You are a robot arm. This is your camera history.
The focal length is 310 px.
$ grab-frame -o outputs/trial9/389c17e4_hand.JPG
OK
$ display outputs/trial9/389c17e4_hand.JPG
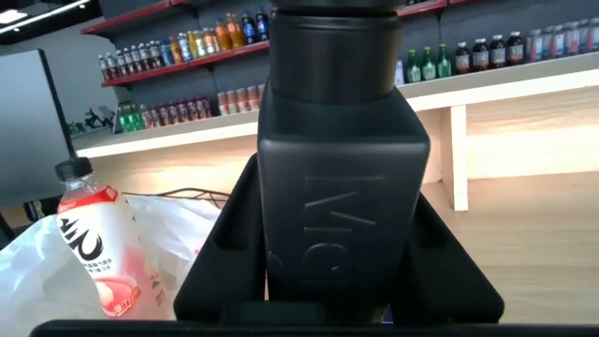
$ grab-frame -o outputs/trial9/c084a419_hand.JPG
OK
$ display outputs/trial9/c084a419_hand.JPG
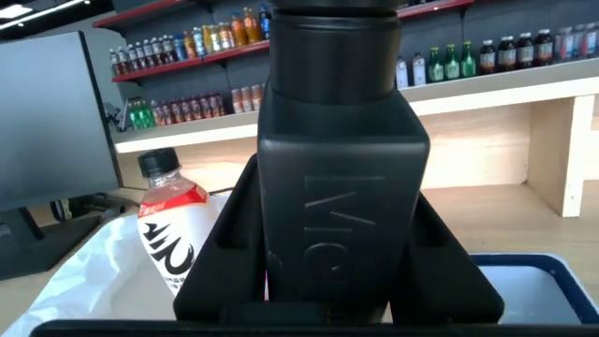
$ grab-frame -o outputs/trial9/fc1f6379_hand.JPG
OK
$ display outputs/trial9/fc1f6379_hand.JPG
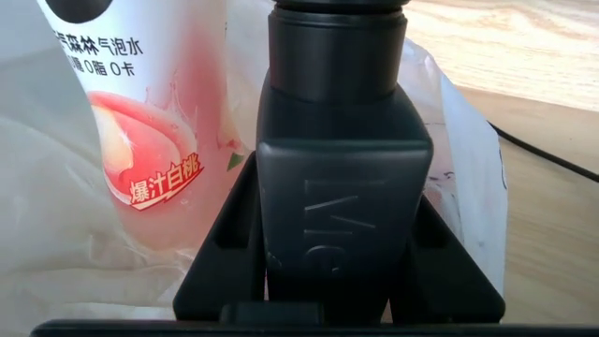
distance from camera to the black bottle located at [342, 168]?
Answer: It's 6.1cm away.
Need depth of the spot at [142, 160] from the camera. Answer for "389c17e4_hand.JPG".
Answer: The depth is 72.0cm.
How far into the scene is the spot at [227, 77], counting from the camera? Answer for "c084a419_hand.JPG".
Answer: I'd say 211.8cm.
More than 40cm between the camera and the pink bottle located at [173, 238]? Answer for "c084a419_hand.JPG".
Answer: No
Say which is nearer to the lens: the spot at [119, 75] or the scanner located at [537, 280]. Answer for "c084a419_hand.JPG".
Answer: The scanner located at [537, 280], it seems.
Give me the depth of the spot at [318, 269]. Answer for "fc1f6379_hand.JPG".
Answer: It's 7.8cm away.
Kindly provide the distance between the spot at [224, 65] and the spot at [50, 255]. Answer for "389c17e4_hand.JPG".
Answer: Somewhere around 202.2cm.
